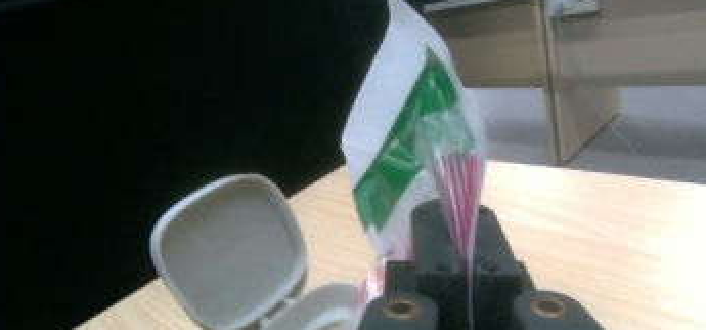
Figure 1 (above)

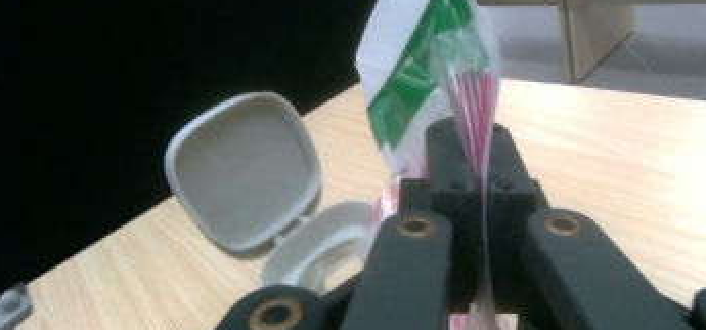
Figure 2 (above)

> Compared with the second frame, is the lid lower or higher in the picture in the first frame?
lower
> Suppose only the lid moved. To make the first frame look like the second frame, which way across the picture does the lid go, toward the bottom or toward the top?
toward the top
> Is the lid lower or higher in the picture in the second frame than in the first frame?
higher
